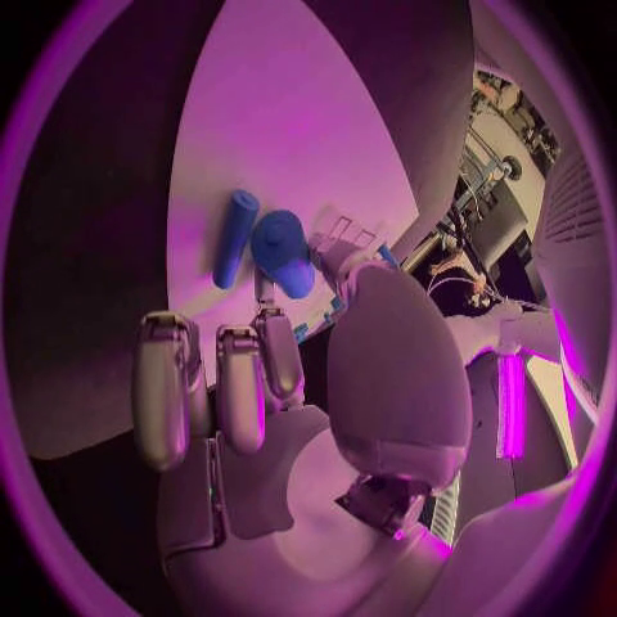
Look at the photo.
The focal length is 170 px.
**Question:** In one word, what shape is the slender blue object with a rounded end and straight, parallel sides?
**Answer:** Cylinder

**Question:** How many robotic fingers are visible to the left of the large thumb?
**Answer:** Three fingers

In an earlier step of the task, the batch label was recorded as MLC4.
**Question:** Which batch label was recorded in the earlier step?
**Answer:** The batch label recorded was MLC4.

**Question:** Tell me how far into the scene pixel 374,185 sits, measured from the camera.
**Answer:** 137 mm.

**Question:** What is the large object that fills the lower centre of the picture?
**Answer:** A robotic hand

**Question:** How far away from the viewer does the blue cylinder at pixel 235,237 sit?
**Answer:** 79 mm.

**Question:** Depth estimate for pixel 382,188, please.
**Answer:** 147 mm.

